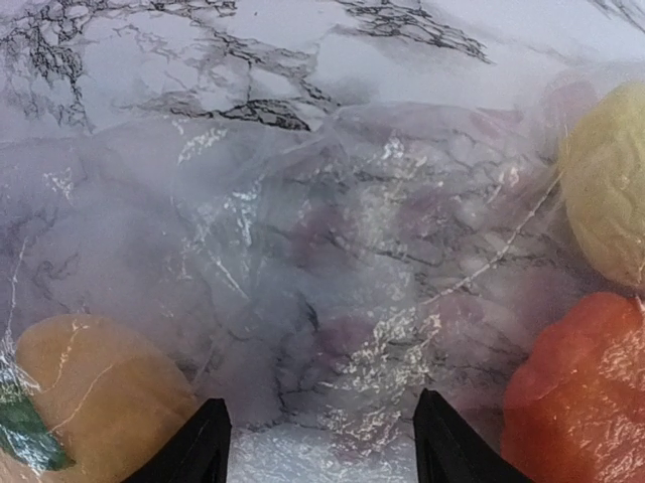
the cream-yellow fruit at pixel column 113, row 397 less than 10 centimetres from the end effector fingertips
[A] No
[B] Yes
[B] Yes
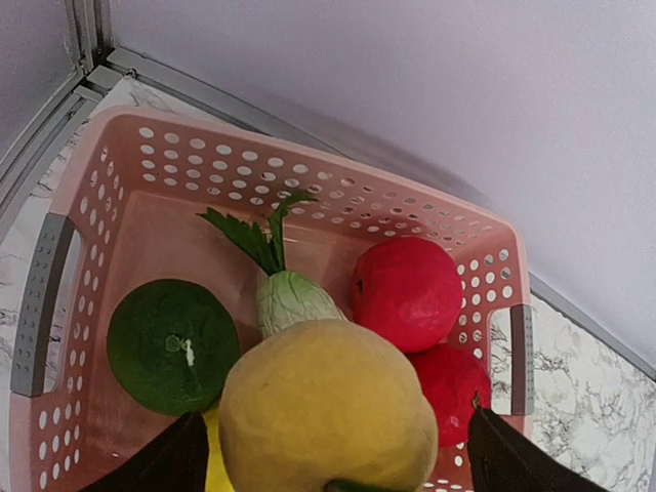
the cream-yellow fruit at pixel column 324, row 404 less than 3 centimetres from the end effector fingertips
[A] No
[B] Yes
[B] Yes
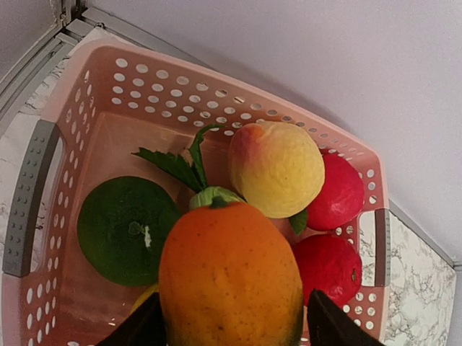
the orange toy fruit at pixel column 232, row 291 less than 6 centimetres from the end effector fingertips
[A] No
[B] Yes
[B] Yes
